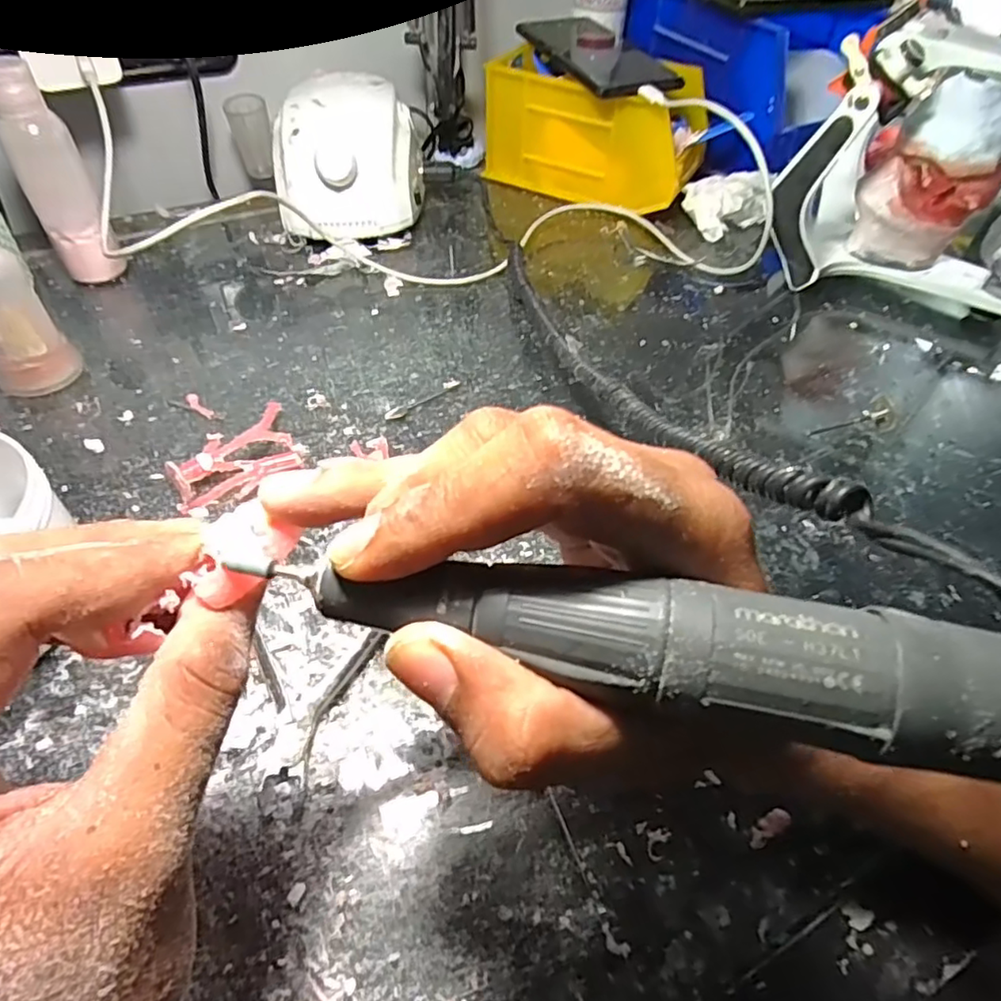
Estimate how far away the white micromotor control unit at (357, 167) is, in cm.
48.5
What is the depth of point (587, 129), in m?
0.488
